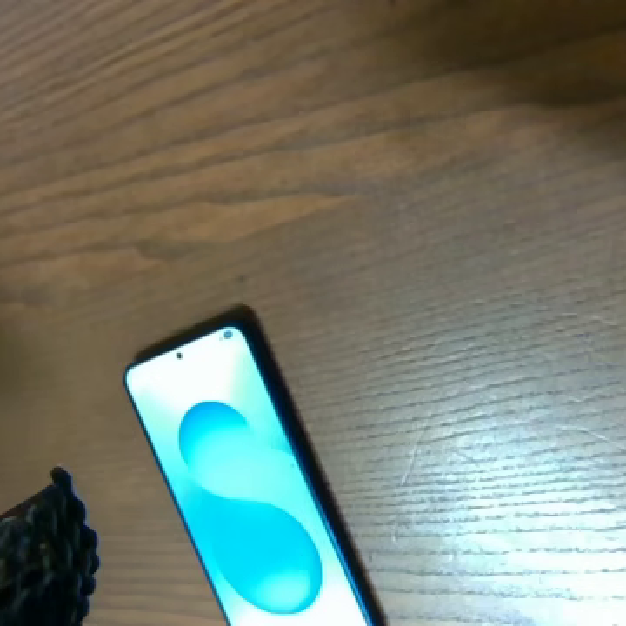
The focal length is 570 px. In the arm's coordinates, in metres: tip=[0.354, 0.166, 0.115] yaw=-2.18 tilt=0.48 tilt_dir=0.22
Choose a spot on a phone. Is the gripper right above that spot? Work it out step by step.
Phone: pixel (206, 388)
Going straight down, the gripper lands at: (470, 368)
Gap right in the image ≈ -0.111 m
Gap up in the image ≈ -0.017 m
Image right, in the arm's axes = (cos(yaw), sin(yaw)) = (cos(-2.18), sin(-2.18)) = (-0.572, -0.820)
Image up, in the arm's axes = (-sin(yaw), cos(yaw)) = (0.820, -0.572)
Move = gap right · image right + gap up · image up = -0.111 · (-0.572, -0.820) + (-0.017) · (0.820, -0.572) = (0.050, 0.101) m
Target = tip + move = (0.354, 0.166) + (0.050, 0.101) = (0.404, 0.267) m
Length of the move = √(0.050² + 0.101²) = 0.113 m
Lined up (within 0.02 m)? 0.113 ≥ 0.02, so no
